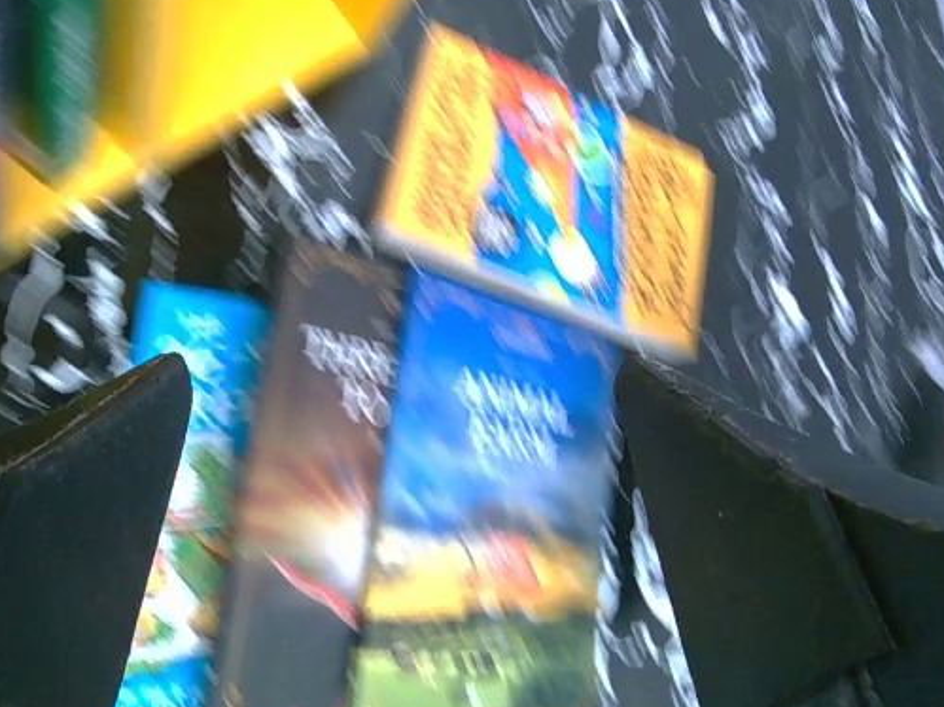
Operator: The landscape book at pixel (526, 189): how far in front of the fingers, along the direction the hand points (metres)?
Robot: 0.225
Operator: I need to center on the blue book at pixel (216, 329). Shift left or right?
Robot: left
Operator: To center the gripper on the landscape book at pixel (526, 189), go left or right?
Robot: right
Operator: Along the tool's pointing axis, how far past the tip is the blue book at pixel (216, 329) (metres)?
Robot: 0.115
